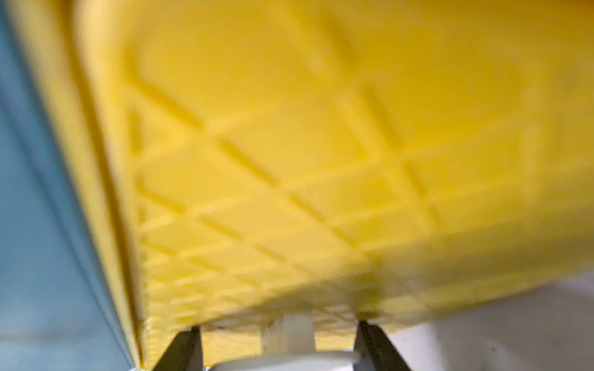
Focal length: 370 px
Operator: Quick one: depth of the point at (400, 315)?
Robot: ~10.1 centimetres.
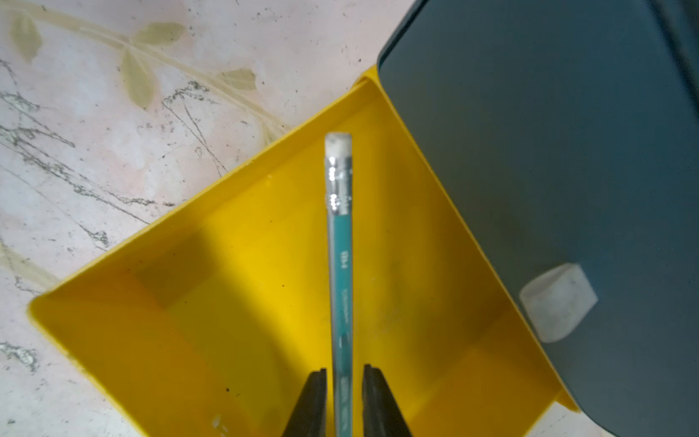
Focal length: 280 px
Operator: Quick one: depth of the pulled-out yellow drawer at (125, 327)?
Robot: ~11.6 centimetres.
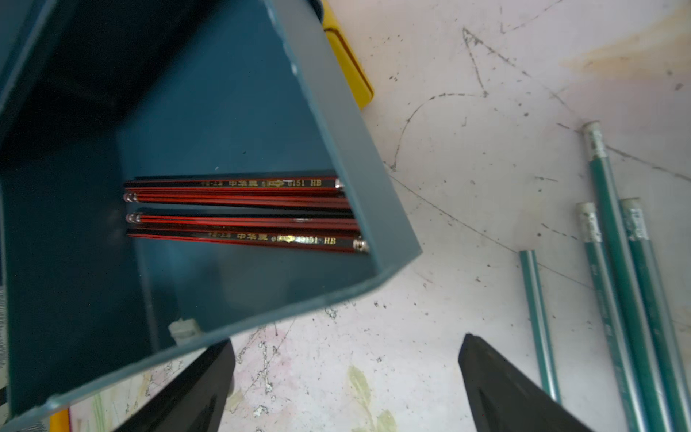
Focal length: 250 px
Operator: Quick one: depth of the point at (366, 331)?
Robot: ~18.0 centimetres.
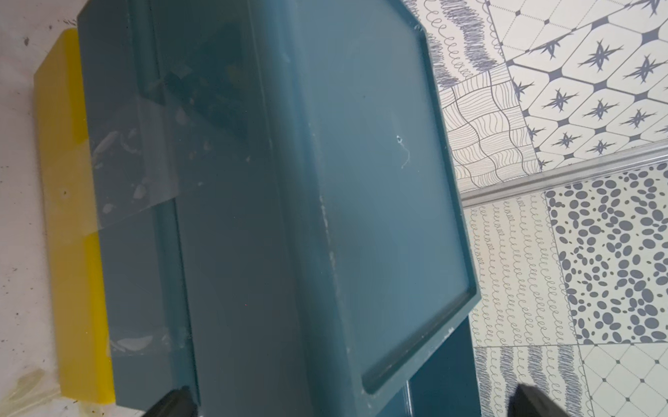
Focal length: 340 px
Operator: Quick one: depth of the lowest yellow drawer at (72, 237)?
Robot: ~20.2 centimetres.
